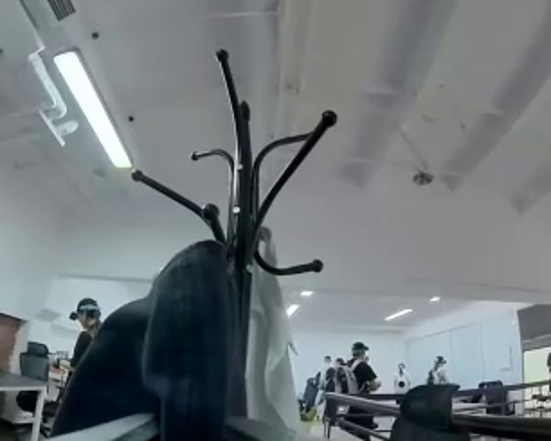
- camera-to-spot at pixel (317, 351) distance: 529 centimetres.
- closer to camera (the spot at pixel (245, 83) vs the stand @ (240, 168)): The stand @ (240, 168).
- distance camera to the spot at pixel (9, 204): 212 centimetres.
